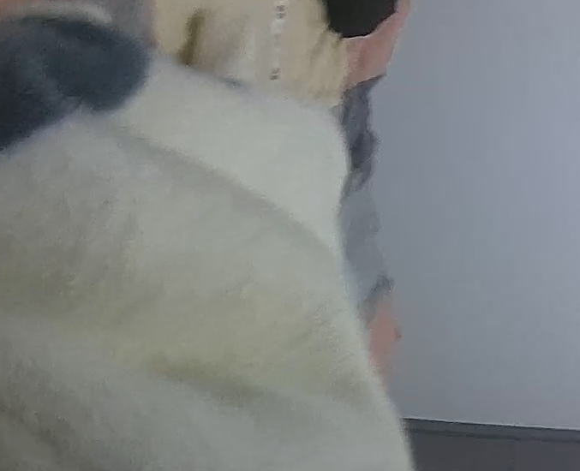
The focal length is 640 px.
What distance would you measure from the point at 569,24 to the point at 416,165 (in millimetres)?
600

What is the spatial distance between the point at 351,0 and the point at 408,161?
125.6cm

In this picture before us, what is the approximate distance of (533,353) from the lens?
193.6 cm

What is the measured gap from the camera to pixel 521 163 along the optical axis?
1741 millimetres

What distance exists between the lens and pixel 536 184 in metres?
1.752

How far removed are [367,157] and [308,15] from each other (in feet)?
0.923

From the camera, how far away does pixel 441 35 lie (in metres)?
1.673

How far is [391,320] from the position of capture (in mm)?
877

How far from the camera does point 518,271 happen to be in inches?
73.12

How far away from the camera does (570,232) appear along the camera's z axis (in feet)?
5.809

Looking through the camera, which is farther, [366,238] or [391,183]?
[391,183]

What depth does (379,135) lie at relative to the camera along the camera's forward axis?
1.817 m

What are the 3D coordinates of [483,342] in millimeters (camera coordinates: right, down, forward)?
(616, 333, 1969)

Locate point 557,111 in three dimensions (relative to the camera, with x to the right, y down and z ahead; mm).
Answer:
(726, -367, 1664)

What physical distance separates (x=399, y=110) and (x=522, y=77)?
13.95 inches

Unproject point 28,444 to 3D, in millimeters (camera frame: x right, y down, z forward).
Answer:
(-40, 29, 87)

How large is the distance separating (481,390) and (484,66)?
1060 mm

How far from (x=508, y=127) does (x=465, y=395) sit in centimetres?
91.1

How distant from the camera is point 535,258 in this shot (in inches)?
71.84
